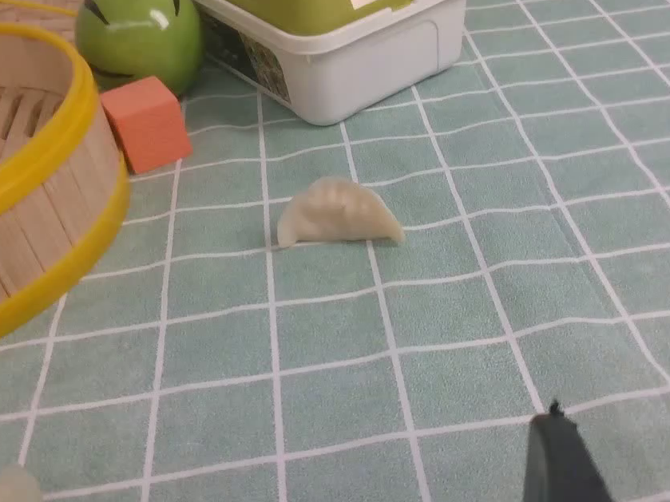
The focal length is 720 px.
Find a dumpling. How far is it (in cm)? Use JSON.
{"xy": [335, 211], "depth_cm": 33.5}
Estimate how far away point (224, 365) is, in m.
0.295
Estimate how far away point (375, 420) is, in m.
0.267
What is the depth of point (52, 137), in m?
0.314
